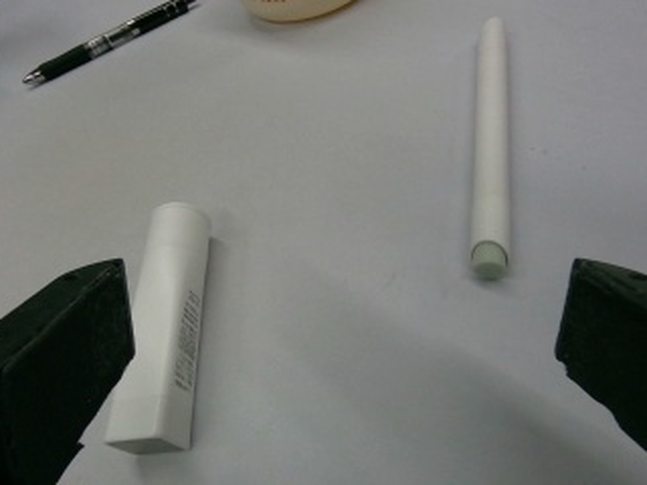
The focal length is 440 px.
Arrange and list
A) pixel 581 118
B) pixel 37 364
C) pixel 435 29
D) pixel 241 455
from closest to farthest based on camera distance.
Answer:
pixel 37 364 → pixel 241 455 → pixel 581 118 → pixel 435 29

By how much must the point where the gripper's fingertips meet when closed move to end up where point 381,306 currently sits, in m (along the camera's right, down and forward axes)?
(0.016, 0.015, 0.040)

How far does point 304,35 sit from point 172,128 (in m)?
0.103

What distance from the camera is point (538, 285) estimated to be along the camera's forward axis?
0.476 ft

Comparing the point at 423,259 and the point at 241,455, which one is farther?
the point at 423,259

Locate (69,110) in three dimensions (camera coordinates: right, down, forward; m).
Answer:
(-0.173, -0.090, 0.290)

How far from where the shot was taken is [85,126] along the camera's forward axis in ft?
0.888

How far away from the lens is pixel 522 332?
0.137m

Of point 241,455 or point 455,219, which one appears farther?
point 455,219

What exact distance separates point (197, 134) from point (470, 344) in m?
0.177

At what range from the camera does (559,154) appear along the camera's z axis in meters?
0.176

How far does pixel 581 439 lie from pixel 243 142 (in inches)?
7.22

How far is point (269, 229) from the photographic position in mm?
184

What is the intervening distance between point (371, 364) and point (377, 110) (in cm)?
12.8

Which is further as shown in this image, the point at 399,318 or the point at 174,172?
the point at 174,172

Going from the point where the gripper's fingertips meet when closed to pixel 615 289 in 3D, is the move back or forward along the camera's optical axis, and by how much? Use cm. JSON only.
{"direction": "back", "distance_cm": 3.7}

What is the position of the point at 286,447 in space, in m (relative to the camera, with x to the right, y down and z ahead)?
(-0.011, 0.061, 0.130)

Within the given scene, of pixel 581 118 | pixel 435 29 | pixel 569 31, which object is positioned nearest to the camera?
pixel 581 118

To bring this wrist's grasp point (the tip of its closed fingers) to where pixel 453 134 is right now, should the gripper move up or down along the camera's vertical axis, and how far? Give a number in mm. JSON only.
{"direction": "up", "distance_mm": 54}

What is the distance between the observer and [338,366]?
0.142 metres

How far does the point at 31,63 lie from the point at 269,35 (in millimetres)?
224

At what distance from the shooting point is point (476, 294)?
0.485ft

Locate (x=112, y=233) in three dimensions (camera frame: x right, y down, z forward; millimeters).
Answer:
(-100, -4, 204)

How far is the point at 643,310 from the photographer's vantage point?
7.1 centimetres

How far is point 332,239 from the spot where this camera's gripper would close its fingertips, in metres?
0.062

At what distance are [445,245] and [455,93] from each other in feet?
0.290

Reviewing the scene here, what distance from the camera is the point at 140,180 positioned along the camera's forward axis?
0.733ft
